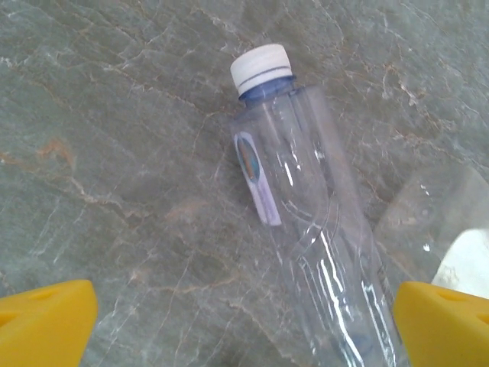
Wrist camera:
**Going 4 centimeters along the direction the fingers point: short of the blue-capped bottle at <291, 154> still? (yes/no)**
Yes.

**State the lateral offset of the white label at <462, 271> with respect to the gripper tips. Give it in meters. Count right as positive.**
0.173

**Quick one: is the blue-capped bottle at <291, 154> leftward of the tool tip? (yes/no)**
No.

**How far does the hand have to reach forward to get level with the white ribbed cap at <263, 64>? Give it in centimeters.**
9.4

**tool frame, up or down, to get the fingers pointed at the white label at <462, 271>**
down

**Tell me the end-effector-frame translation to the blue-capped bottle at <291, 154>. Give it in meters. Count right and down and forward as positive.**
0.022, -0.021, 0.069

